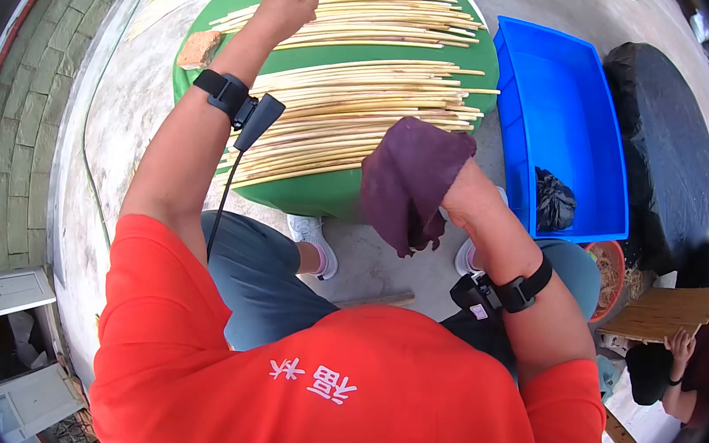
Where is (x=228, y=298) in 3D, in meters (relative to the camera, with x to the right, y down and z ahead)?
(-0.175, 0.108, 0.333)

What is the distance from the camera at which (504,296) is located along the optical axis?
23.2 cm

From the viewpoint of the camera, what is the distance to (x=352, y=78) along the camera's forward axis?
503mm

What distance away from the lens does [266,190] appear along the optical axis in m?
0.550

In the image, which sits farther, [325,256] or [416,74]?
[325,256]

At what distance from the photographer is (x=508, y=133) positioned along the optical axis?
64.1 centimetres

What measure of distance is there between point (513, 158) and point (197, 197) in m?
0.731

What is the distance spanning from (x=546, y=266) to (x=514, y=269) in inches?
1.48

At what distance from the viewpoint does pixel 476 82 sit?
49.9 centimetres

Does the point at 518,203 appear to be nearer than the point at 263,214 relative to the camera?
Yes

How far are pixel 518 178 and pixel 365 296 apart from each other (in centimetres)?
53.7

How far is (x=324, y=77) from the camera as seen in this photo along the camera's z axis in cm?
50.9

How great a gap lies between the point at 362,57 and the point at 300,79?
14.9 cm

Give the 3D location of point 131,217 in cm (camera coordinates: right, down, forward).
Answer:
(-19.4, -0.2, 17.3)

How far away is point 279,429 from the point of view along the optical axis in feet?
0.451

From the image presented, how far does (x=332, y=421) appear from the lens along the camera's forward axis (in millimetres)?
154

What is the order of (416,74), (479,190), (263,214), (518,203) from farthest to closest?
(263,214)
(518,203)
(416,74)
(479,190)

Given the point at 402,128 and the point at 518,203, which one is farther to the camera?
the point at 518,203

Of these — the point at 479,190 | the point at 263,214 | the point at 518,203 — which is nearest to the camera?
the point at 479,190

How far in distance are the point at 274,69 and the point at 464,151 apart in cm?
52.2

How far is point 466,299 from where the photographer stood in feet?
0.838

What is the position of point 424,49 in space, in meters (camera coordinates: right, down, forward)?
(0.162, -0.391, 0.503)

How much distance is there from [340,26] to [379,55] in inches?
4.87
